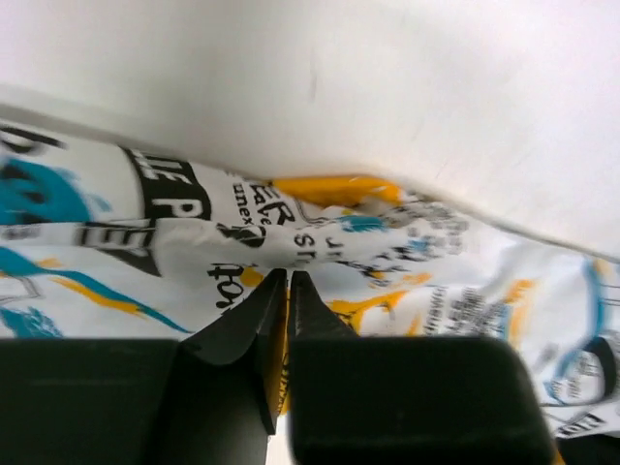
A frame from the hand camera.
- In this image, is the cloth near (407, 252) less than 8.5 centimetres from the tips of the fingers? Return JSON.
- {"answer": true}
